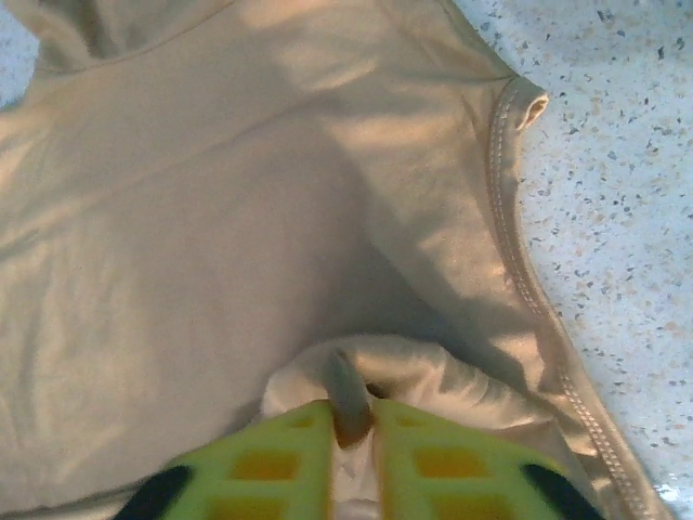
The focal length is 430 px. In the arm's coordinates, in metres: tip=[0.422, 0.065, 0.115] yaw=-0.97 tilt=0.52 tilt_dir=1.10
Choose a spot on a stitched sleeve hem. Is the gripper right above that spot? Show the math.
Stitched sleeve hem: at (520, 108)
Where the gripper would land: (413, 340)
Gap right in the picture ≈ 0.045 m
Gap up in the picture ≈ 0.097 m
Picture right, in the arm's axes = (cos(yaw), sin(yaw)) = (cos(-0.97), sin(-0.97)) = (0.565, -0.825)
Picture up, in the arm's axes = (-sin(yaw), cos(yaw)) = (0.825, 0.565)
Move = gap right × picture right + gap up × picture up = 0.045 × (0.565, -0.825) + 0.097 × (0.825, 0.565) = (0.105, 0.018) m
Goal = tip + move = (0.422, 0.065) + (0.105, 0.018) = (0.527, 0.083) m
Length of the move = √(0.105² + 0.018²) = 0.107 m
Lined up (within 0.02 m)? 0.107 ≥ 0.02, so no
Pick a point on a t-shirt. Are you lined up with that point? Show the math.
T-shirt: at (218, 218)
Where the gripper would land: (413, 340)
Gap right in the picture ≈ -0.097 m
Gap up in the picture ≈ 0.058 m
Picture right, in the arm's axes = (cos(yaw), sin(yaw)) = (cos(-0.97), sin(-0.97)) = (0.565, -0.825)
Picture up, in the arm's axes = (-sin(yaw), cos(yaw)) = (0.825, 0.565)
Move = gap right × picture right + gap up × picture up = -0.097 × (0.565, -0.825) + 0.058 × (0.825, 0.565) = (-0.007, 0.113) m
Goal = tip + move = (0.422, 0.065) + (-0.007, 0.113) = (0.415, 0.178) m
Length of the move = √((-0.007)² + 0.113²) = 0.113 m
Lined up (within 0.02 m)? 0.113 ≥ 0.02, so no
